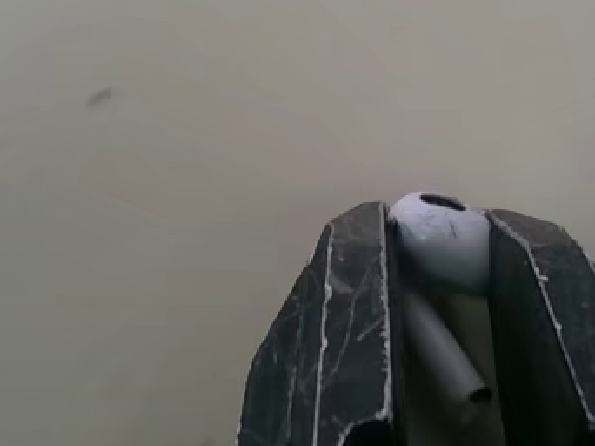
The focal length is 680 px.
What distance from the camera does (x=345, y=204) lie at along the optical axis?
0.328 feet

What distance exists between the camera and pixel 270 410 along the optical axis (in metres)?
0.063

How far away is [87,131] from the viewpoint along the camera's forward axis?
12.1 centimetres

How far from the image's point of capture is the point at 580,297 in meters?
0.068

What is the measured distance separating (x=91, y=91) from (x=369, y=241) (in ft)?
0.228

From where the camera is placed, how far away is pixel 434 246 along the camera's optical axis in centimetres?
8.9

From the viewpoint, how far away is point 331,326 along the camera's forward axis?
6.8 centimetres

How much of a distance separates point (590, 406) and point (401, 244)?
3.6cm

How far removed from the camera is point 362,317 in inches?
2.67

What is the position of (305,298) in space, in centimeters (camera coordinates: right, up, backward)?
(0.1, -0.8, -7.2)

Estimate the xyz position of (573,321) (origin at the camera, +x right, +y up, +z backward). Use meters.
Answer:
(0.027, -0.010, -0.066)

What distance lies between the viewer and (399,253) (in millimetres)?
90

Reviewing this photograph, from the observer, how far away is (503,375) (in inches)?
3.17

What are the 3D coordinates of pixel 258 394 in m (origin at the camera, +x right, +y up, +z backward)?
(-0.003, -0.015, -0.064)
